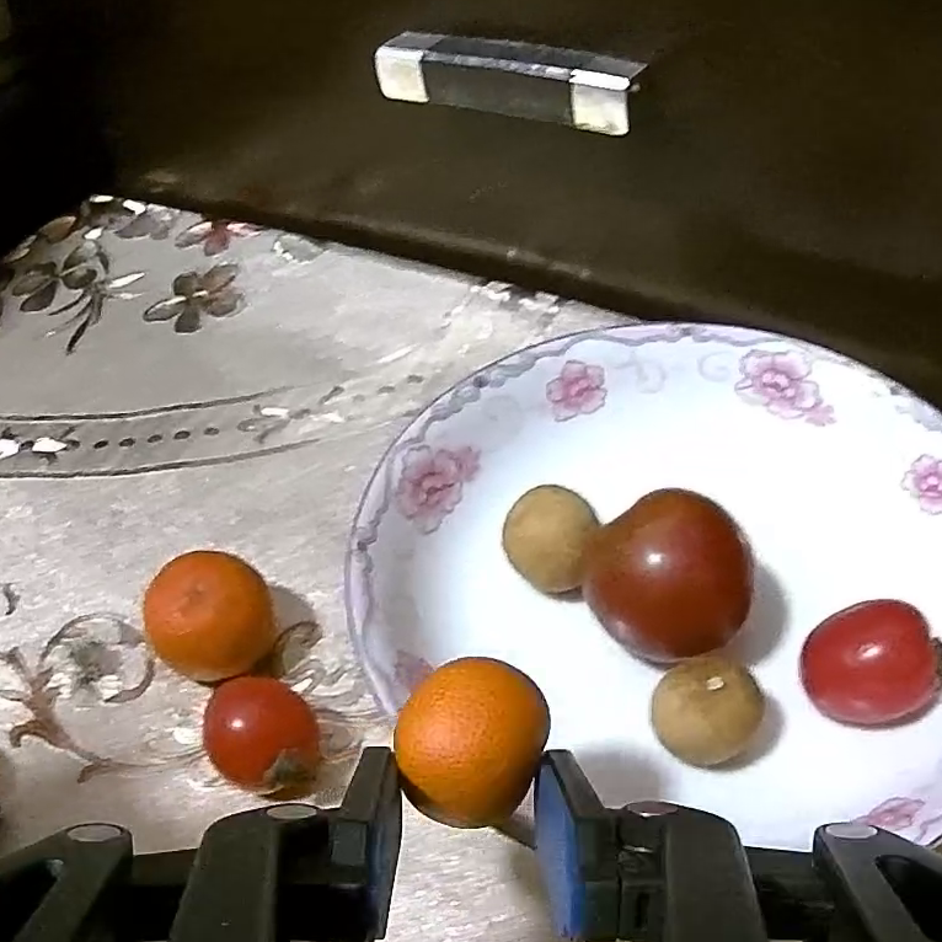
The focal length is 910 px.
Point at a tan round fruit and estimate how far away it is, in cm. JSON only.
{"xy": [710, 707], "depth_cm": 19.6}
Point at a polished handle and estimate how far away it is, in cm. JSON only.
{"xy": [429, 69], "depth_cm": 27.1}
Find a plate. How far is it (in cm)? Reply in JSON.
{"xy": [852, 491], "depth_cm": 25.6}
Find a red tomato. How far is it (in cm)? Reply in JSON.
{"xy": [873, 663], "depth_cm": 19.8}
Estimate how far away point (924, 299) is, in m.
0.263
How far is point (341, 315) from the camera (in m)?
0.340
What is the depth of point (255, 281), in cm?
35.8
